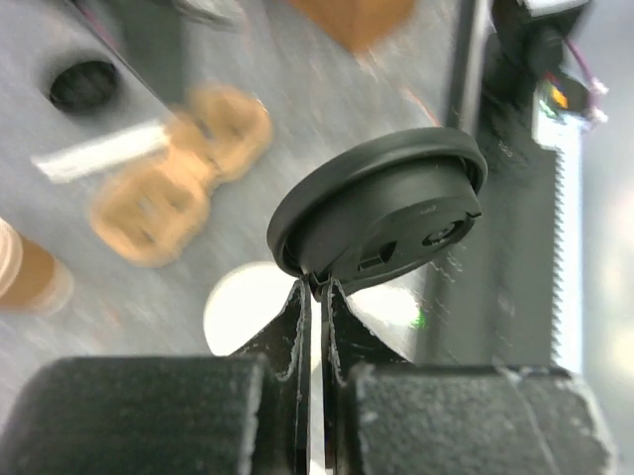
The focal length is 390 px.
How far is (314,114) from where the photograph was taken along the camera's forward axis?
0.468 m

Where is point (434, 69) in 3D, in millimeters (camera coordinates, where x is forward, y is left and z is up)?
(487, -141, 214)

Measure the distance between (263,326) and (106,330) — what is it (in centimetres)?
19.9

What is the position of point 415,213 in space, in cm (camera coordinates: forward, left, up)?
(12.4, -3.0, 0.8)

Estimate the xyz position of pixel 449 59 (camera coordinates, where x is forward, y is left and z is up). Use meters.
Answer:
(0.493, -0.162, 0.229)

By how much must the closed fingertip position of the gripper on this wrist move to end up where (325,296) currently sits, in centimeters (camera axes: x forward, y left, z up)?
(-2.5, -0.2, 0.0)

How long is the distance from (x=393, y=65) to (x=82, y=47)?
16.28 inches

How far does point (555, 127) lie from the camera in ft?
1.478

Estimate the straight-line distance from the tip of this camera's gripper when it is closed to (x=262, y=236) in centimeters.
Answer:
27.6

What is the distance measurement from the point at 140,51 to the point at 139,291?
26.3 centimetres

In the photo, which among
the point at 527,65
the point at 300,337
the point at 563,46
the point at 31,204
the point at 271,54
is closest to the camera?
the point at 300,337

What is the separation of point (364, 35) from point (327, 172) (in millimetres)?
442

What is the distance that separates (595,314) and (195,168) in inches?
16.86

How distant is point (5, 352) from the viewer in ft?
1.253

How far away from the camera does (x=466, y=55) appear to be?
0.495 m

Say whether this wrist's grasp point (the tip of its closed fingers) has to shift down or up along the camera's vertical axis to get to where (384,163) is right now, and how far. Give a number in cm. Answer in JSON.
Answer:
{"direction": "up", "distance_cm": 4.1}

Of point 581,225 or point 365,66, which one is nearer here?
point 581,225

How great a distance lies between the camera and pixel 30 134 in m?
0.468

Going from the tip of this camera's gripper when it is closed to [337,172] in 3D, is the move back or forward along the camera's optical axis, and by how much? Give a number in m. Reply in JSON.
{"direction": "back", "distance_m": 0.031}

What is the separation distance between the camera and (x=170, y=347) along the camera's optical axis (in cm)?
38.0

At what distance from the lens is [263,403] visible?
0.132 ft

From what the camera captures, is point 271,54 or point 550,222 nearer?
point 550,222

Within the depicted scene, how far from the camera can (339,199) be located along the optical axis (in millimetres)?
123

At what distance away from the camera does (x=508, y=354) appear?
1.208 feet

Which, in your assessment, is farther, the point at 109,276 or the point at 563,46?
the point at 109,276

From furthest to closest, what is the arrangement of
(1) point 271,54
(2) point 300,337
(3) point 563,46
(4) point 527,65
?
(1) point 271,54 > (4) point 527,65 > (3) point 563,46 > (2) point 300,337

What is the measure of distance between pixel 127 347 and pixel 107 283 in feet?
0.238
